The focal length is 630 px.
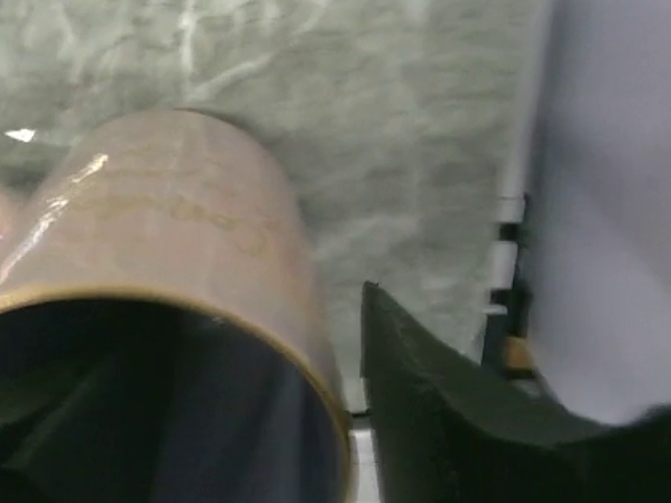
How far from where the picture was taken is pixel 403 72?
0.20 meters

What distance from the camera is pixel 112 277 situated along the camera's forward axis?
0.316 ft

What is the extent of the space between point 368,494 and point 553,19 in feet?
0.67

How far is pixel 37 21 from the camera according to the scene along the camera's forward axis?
179 millimetres

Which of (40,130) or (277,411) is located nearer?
(277,411)

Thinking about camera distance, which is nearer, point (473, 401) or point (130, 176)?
point (473, 401)

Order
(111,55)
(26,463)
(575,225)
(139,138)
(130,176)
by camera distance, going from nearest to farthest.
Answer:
(26,463) < (130,176) < (139,138) < (111,55) < (575,225)

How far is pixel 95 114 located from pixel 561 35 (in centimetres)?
15.3

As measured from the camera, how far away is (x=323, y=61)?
19.7 centimetres

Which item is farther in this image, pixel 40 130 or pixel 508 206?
pixel 508 206

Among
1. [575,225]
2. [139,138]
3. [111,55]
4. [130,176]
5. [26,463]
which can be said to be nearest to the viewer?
[26,463]

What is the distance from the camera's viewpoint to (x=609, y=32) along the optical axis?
19.3 centimetres

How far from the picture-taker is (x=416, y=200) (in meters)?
0.22

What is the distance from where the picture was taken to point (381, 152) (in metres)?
0.21

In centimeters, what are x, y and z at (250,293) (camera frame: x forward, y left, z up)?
(10.7, 1.5, -0.7)

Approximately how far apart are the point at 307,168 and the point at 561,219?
0.09 m

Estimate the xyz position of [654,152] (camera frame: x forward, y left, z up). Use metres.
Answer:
(0.179, -0.088, 0.028)

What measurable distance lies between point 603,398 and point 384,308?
0.13m

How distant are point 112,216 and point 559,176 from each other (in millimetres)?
166

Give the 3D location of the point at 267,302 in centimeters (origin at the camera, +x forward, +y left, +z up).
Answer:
(10.9, 1.2, -0.9)

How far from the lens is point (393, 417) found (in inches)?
3.87

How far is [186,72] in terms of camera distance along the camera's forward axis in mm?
192

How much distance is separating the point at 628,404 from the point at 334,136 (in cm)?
12.5
